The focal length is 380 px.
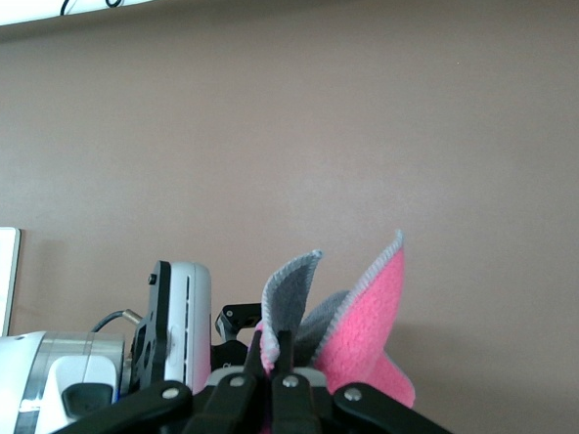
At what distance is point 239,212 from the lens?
55.7cm

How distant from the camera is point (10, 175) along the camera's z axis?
73.0 cm

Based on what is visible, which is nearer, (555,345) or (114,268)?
(555,345)

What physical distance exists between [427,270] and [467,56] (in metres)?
0.28

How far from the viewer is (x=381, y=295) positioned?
16.9 cm

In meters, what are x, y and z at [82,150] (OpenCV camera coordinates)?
(-0.367, -0.119, 0.678)

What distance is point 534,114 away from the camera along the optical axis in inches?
17.52

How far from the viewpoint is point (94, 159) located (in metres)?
0.67

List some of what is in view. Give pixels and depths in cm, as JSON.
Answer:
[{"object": "towel", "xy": [372, 324], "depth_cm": 16.4}]

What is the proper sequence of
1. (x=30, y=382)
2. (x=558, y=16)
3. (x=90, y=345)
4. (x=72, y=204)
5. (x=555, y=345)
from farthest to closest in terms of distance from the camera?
1. (x=72, y=204)
2. (x=558, y=16)
3. (x=555, y=345)
4. (x=90, y=345)
5. (x=30, y=382)

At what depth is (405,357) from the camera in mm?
455

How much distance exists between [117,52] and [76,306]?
450 mm

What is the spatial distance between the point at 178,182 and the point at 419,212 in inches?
14.34

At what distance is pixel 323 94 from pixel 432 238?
0.826 ft

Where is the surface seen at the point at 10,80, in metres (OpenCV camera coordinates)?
(-0.561, -0.275, 0.771)

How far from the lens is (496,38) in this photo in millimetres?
472

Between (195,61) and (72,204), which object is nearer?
(195,61)

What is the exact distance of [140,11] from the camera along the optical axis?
2.236 feet
